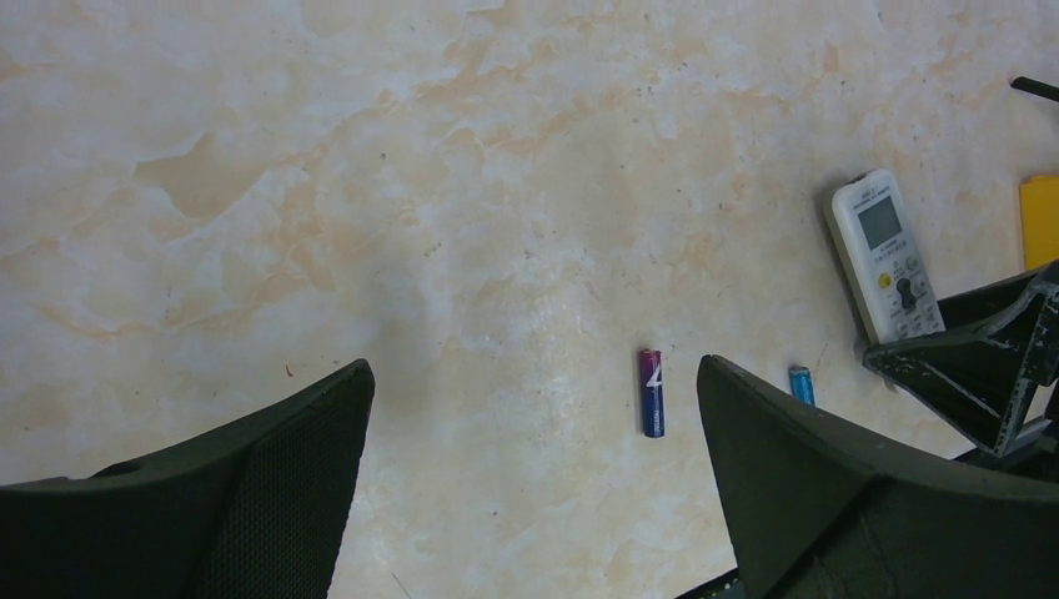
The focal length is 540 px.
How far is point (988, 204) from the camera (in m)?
0.39
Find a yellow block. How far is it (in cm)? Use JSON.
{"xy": [1034, 248], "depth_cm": 39.7}
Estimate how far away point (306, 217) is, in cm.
21.8
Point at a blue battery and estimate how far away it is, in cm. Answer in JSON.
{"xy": [652, 412], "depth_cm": 27.0}
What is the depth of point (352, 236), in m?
0.23
